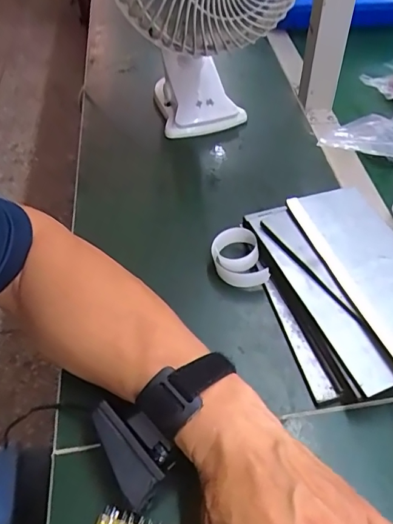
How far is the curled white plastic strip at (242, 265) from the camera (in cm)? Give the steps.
Edge pixels: (225, 229), (250, 289)
Real size ≈ 6.2 cm
Size in the image = √((250 − 225)² + (289 − 229)²) = 65 px
Focal length ≈ 460 px
Distance = focal length × real size / size in the image = 460 × 6.2 / 65 = 43.9 cm
